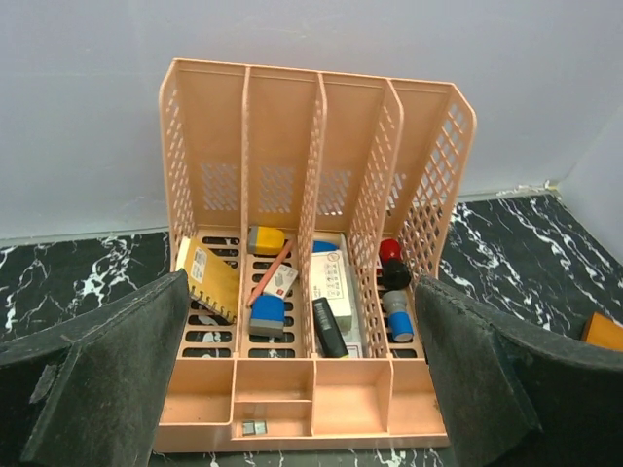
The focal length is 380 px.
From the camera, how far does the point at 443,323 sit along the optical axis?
0.116m

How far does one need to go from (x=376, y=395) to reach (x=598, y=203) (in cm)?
64.2

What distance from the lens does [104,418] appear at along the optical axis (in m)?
0.088

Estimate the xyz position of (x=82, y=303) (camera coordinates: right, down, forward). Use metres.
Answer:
(-0.294, 0.089, 0.500)

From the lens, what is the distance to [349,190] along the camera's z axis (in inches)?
21.85

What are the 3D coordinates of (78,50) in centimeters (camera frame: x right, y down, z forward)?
(-25.9, -21.3, 43.1)

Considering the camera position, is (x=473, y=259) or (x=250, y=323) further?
(x=473, y=259)

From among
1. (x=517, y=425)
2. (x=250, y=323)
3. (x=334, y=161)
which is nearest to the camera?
(x=517, y=425)

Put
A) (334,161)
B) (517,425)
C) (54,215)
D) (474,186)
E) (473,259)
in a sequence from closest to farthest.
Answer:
(517,425) → (334,161) → (54,215) → (473,259) → (474,186)

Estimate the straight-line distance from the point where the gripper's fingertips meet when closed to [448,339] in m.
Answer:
0.059

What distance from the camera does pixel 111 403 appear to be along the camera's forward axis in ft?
0.298

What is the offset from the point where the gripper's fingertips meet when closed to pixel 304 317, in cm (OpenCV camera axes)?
(0.1, 8.4, 33.4)

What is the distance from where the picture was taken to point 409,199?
563 mm

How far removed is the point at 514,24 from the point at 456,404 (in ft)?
2.018

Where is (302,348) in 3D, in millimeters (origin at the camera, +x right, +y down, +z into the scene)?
(-3, 142, 481)

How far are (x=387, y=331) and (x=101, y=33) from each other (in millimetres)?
500

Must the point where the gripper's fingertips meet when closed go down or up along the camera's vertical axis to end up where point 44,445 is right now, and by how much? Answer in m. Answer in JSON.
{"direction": "down", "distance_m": 0.019}

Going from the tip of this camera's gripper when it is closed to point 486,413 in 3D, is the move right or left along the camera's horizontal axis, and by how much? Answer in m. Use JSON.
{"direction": "right", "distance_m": 0.045}

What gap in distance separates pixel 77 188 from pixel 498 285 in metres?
0.653

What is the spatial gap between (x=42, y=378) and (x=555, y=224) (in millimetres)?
837

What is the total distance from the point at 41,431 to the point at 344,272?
17.92 inches

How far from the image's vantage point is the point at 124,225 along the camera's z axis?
598 mm

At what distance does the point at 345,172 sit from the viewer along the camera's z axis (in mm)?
534

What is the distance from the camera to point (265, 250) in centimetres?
57.3

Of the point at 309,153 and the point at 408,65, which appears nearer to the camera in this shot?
the point at 309,153

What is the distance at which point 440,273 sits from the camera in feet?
1.975

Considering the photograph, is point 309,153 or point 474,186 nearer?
point 309,153
